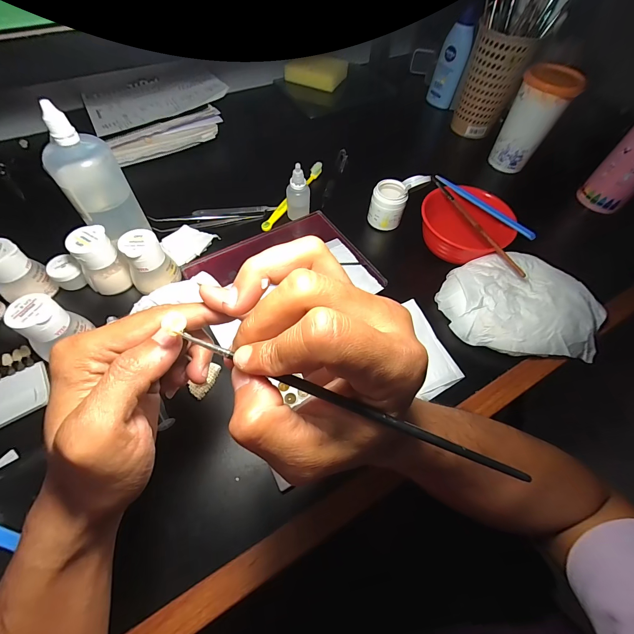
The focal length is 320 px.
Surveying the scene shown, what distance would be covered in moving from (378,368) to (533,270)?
323 millimetres

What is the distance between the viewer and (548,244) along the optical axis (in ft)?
2.033

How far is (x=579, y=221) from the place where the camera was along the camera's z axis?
0.538 metres

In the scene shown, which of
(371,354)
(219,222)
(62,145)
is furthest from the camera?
(219,222)

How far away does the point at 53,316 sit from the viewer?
28.0cm

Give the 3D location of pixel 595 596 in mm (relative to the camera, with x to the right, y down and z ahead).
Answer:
(188, 189, 214)

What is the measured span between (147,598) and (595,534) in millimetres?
321

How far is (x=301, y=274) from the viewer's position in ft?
0.441

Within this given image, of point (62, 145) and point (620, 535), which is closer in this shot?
point (620, 535)

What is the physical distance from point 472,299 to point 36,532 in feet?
1.214

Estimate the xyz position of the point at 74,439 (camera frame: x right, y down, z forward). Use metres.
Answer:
(-0.100, 0.050, 0.130)

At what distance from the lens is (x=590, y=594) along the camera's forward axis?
0.216 metres

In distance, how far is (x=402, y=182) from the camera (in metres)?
0.419

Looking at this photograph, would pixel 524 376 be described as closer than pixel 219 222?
Yes

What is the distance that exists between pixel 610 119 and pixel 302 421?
663mm

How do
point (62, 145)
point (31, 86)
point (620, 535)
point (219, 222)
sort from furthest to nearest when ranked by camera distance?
1. point (31, 86)
2. point (219, 222)
3. point (62, 145)
4. point (620, 535)

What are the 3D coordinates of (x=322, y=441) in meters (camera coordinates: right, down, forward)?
(0.002, 0.055, 0.138)

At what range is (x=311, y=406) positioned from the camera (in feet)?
0.485

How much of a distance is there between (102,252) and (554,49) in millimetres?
682

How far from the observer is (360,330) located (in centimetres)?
11.7

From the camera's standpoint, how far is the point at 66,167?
0.306 meters

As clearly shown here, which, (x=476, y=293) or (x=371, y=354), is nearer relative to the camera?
(x=371, y=354)

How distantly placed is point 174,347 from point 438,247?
338 mm
